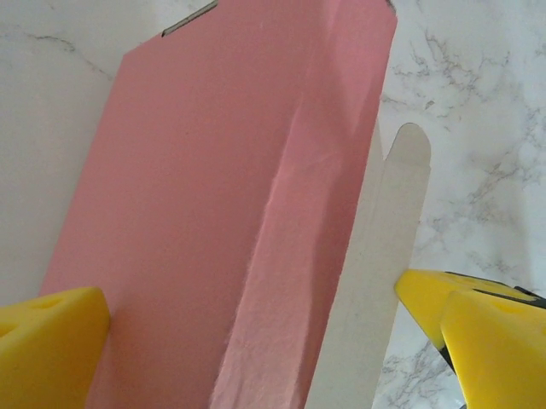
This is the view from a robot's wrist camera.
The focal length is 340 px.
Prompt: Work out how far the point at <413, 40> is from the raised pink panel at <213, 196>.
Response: Somewhere around 27.9 centimeters.

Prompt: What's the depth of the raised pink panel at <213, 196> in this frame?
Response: Roughly 8.3 centimeters from the viewpoint.

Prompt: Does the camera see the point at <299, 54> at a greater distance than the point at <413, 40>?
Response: No.

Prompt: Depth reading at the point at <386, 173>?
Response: Its depth is about 27.1 centimeters.

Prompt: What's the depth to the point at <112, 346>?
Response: About 9.4 centimeters.

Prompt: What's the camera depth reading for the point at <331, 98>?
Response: Looks like 7.8 centimeters.

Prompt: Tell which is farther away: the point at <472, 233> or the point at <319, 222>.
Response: The more distant is the point at <472, 233>.

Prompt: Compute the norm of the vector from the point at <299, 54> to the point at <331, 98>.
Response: roughly 1.2 centimeters

